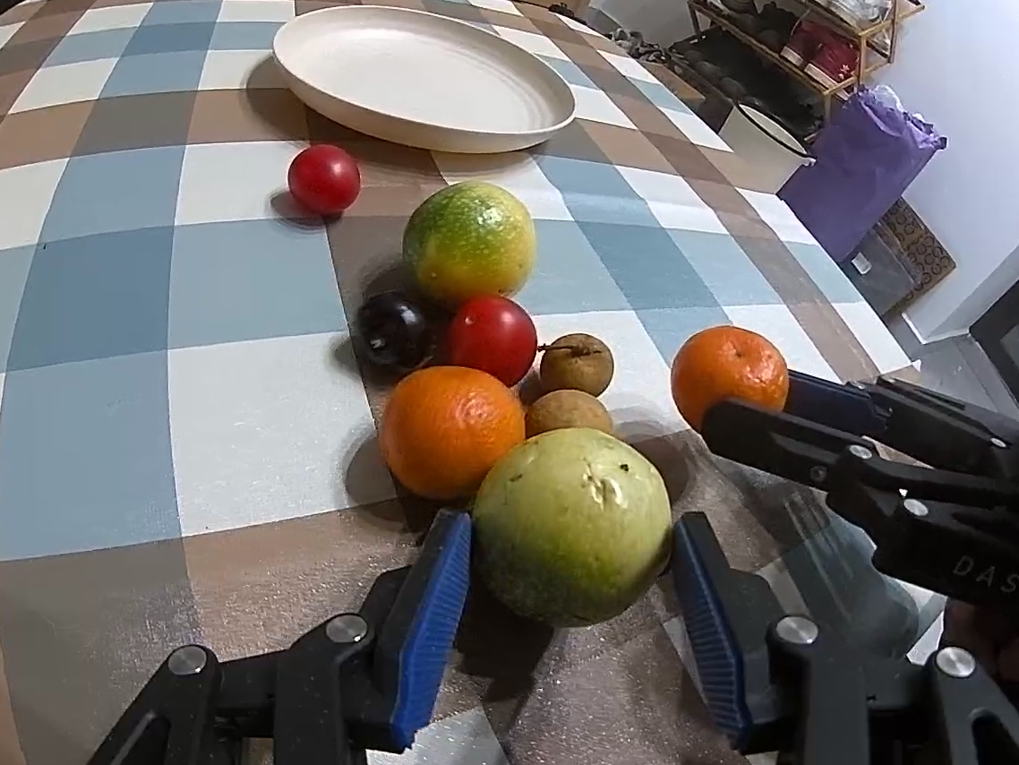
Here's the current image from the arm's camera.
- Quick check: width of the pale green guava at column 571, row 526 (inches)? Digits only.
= 1.7
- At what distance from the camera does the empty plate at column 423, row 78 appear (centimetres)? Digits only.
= 31.4
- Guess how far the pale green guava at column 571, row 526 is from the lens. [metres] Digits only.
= 0.108
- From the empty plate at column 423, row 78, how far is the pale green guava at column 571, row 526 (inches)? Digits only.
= 12.7
